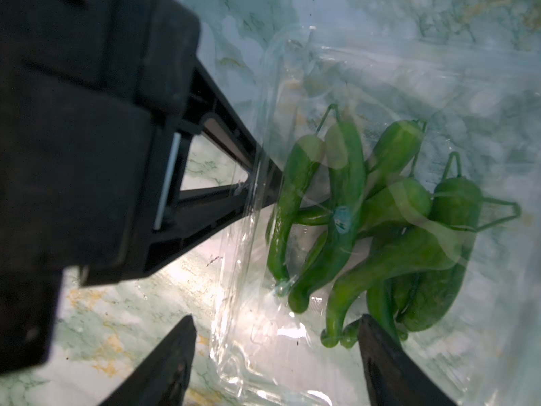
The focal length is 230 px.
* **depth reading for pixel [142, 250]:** 0.066 metres.
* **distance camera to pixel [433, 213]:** 0.122 metres.
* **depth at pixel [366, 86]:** 0.160 metres.
